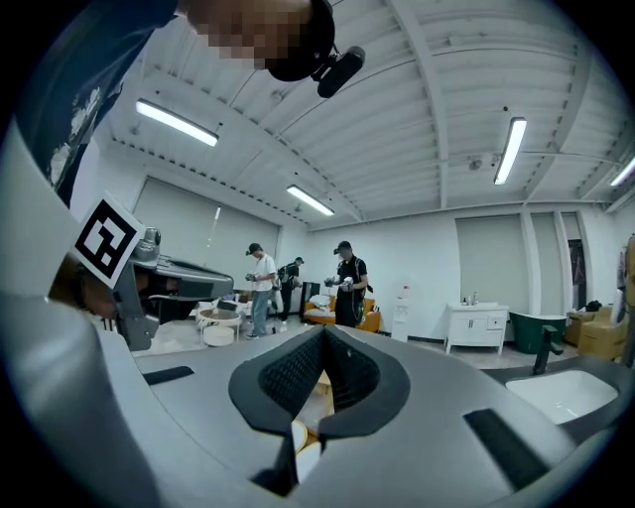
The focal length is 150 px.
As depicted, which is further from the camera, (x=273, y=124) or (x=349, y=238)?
(x=349, y=238)

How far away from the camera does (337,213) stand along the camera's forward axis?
380.8 centimetres

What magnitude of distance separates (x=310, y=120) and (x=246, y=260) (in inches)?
125.39

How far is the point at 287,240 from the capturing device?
4.182m

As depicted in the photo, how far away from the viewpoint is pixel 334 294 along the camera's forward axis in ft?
12.629

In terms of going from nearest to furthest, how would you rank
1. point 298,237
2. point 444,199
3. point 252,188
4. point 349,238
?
point 444,199 < point 252,188 < point 349,238 < point 298,237

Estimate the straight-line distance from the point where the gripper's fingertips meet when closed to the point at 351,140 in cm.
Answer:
216.6

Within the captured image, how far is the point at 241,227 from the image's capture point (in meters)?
3.353

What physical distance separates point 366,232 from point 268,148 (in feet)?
9.005

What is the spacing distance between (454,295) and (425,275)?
681 millimetres

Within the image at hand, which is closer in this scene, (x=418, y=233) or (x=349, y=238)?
(x=418, y=233)

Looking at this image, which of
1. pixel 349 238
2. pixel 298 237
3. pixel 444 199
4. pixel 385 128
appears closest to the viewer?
pixel 385 128

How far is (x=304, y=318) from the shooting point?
360.0 centimetres

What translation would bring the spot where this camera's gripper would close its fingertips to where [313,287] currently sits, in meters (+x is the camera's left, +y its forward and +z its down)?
(0.311, 3.892, 0.863)

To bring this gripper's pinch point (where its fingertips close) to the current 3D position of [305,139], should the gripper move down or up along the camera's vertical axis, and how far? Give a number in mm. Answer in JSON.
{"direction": "up", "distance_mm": 1549}

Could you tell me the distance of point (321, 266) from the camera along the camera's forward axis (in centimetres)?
421.2

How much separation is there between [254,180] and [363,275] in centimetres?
267.0

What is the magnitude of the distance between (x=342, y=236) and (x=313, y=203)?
157.3cm

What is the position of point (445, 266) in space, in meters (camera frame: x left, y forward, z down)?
(-2.292, 2.390, 0.245)

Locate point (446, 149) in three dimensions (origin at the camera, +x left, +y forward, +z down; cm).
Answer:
(-142.5, 124.6, -121.8)

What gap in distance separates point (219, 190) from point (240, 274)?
6.472ft

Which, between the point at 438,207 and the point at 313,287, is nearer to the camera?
the point at 438,207

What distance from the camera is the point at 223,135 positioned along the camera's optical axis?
1523 millimetres

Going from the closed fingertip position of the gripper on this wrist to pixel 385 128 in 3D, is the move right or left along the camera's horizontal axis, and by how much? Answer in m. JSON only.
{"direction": "right", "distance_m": 0.712}

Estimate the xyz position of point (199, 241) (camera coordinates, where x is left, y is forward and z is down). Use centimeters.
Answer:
(266.3, 265.8, -25.4)

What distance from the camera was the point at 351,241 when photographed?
12.437ft

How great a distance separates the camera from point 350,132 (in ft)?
4.975
